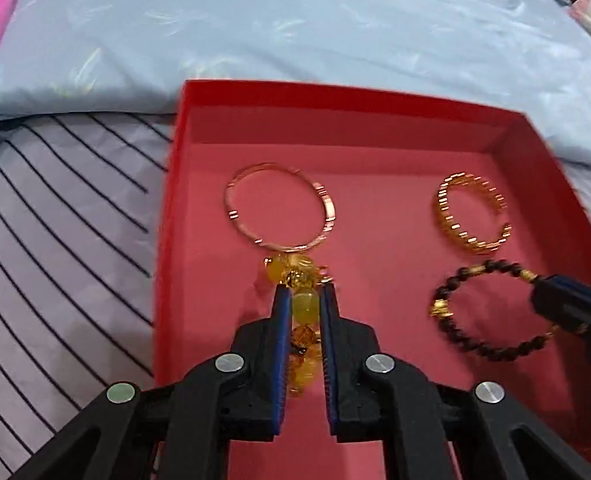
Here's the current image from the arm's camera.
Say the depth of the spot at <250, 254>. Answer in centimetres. Around 18.0 cm
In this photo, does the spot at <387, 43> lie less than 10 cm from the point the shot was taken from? No
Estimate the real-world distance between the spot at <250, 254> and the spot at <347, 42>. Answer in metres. Around 0.180 m
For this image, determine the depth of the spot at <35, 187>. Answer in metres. Around 0.175 m
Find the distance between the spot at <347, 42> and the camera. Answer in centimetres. Around 24.0 cm
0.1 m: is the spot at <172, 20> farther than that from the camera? Yes
